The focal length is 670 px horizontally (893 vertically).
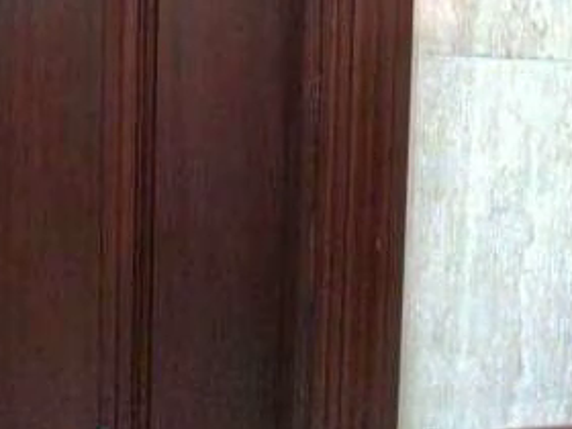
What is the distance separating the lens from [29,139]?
1.855 feet

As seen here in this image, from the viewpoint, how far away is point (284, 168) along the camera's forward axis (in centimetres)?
57.3

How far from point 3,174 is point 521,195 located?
42.6 centimetres

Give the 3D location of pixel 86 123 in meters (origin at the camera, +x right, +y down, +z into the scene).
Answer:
(-0.175, -0.060, 0.570)

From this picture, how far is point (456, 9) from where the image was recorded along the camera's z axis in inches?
19.62

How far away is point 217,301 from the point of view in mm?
588

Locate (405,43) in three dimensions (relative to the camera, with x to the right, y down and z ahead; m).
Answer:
(0.083, -0.090, 0.476)

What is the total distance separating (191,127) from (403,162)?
196 millimetres

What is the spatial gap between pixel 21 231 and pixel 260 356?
227 mm

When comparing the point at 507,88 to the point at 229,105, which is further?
the point at 229,105

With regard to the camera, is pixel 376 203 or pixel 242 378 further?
pixel 242 378

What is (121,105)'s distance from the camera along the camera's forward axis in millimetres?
572

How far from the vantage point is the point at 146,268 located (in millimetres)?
581

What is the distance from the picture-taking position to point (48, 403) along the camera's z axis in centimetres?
57.8

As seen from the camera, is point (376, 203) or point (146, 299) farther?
point (146, 299)

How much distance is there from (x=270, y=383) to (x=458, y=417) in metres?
0.167

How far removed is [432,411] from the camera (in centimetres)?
50.6

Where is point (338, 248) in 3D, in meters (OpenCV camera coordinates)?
(0.036, 0.018, 0.484)

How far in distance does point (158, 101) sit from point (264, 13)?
10.9cm

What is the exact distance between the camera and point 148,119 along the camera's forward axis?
0.575 metres

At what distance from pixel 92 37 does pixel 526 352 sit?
0.401 meters
